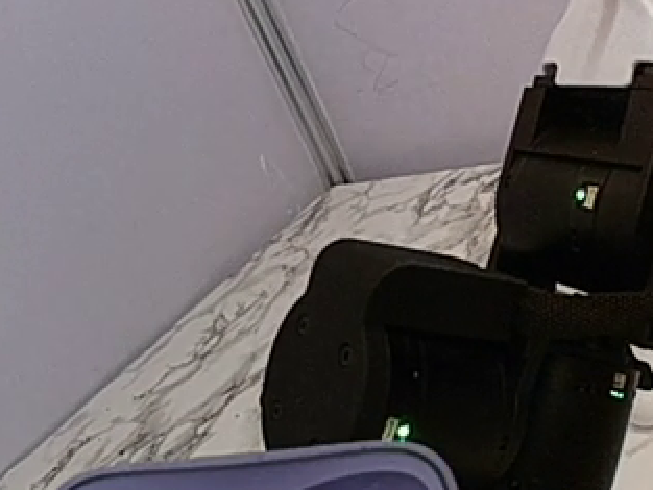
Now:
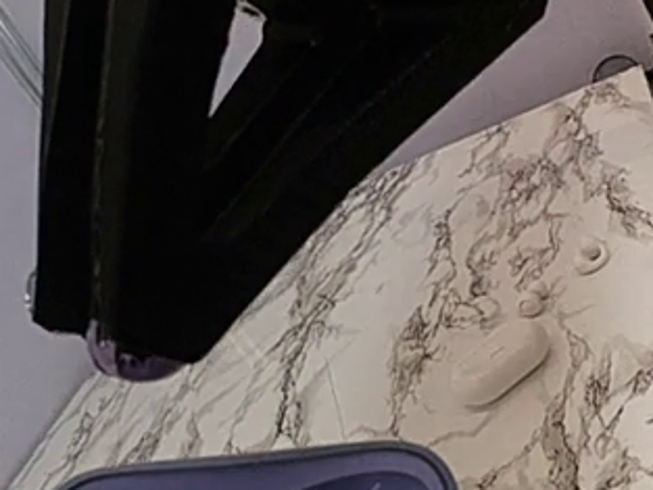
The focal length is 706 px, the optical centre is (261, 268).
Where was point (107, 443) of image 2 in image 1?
[241, 351]
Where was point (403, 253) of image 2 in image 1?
hidden
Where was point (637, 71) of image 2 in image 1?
out of view
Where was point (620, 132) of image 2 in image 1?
out of view
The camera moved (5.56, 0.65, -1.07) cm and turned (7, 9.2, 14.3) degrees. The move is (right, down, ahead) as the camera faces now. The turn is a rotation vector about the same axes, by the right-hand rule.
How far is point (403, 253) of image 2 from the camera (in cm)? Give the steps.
In image 1: hidden, so can't triangulate
Estimated depth ≈ 62.3 cm
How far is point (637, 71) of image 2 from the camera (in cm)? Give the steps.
In image 1: out of view, so can't triangulate
Estimated depth ≈ 61.4 cm
